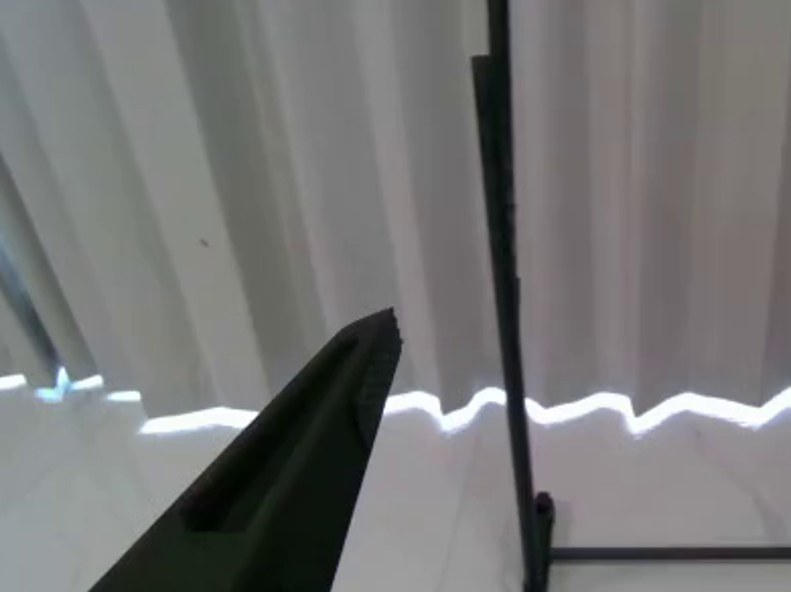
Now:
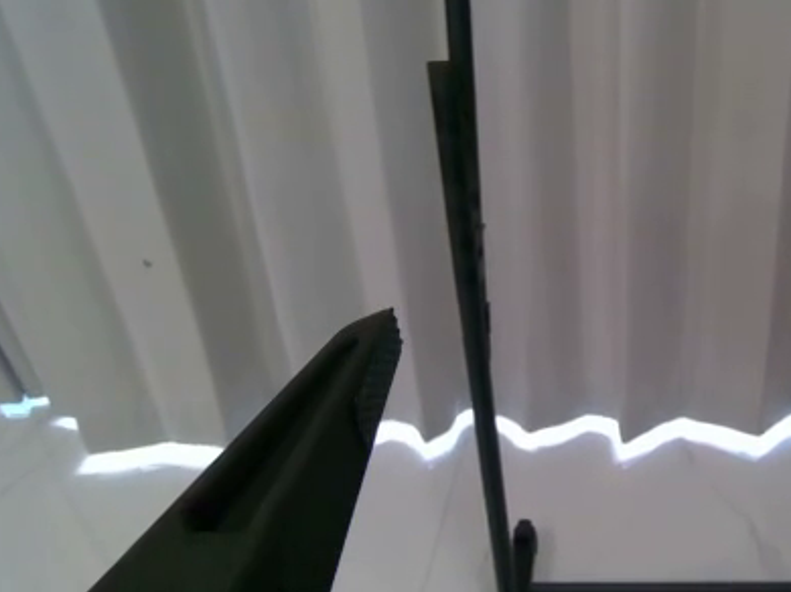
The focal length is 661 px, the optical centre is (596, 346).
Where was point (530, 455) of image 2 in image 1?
[546, 429]
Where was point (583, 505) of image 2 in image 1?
[598, 478]
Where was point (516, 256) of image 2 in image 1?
[536, 242]
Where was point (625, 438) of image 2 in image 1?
[637, 413]
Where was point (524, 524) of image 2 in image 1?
[543, 495]
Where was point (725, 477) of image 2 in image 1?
[732, 452]
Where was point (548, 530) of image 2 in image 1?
[566, 501]
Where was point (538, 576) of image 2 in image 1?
[557, 543]
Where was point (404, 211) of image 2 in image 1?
[432, 199]
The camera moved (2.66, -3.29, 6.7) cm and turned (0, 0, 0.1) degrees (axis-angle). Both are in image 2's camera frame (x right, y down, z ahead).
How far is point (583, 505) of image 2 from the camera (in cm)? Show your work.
Same point in image 1: (598, 478)
Lens distortion: small
Corrected for the turn = (598, 478) rotated by (0, 0, -0.1) degrees = (598, 478)
Parallax in y = 478 - 505 = -27 px
Pixels from centre = 478 - 346 = 132 px
Depth = (focal length * move down - pixels from centre * move ahead) / parallax = (661 * (-3.29) - 132 * 6.7) / (-27) = (-2174.69 - 884.4) / (-27) = -3059.09 / (-27) = 113.3 cm
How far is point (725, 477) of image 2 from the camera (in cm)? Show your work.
Same point in image 1: (732, 452)
Lens distortion: small
Corrected for the turn = (732, 452) rotated by (0, 0, -0.1) degrees = (732, 452)
Parallax in y = 452 - 477 = -25 px
Pixels from centre = 452 - 346 = 106 px
Depth = (focal length * move down - pixels from centre * move ahead) / parallax = (661 * (-3.29) - 106 * 6.7) / (-25) = (-2174.69 - 710.2) / (-25) = -2884.89 / (-25) = 115.4 cm
